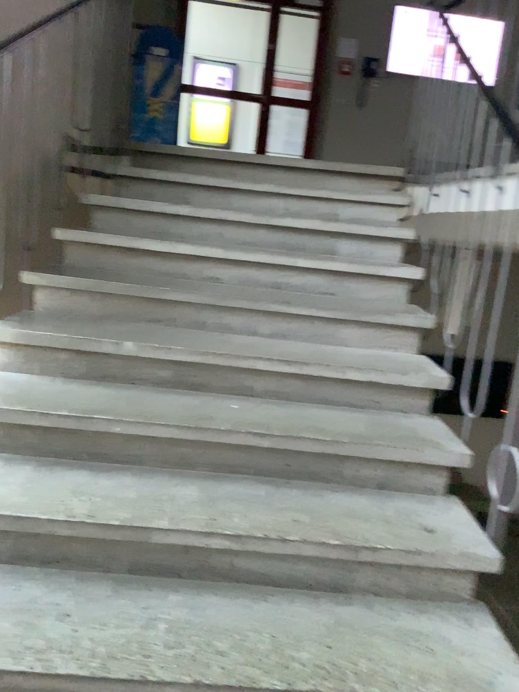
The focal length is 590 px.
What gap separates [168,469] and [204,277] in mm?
974

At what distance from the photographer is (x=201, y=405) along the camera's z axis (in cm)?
191

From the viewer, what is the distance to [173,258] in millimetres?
2614

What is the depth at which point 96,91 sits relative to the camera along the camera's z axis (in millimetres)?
4354

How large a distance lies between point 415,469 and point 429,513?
171mm

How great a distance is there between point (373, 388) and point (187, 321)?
29.2 inches

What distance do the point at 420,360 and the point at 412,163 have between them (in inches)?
68.2

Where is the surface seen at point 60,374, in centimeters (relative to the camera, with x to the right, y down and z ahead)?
(-68, 10, 201)

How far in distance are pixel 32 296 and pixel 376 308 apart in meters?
1.38

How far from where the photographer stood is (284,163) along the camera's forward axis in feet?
10.5

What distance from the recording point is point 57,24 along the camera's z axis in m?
3.38

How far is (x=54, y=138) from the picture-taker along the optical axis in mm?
3349

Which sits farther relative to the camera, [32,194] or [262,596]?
[32,194]

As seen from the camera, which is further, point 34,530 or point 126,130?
point 126,130

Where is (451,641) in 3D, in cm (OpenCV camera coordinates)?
(46, 70, 142)

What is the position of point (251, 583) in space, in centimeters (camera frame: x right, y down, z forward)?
(-2, 62, 154)

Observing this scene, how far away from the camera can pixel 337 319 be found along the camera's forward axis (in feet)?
7.69

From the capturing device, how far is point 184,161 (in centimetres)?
328

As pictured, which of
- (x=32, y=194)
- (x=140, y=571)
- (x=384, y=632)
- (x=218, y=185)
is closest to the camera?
(x=384, y=632)

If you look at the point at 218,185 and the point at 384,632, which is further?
the point at 218,185

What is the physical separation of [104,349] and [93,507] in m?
0.65

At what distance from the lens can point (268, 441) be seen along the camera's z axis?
5.86 feet

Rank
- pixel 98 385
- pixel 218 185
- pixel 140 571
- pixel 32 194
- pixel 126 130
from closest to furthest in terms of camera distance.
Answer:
pixel 140 571 < pixel 98 385 < pixel 32 194 < pixel 218 185 < pixel 126 130
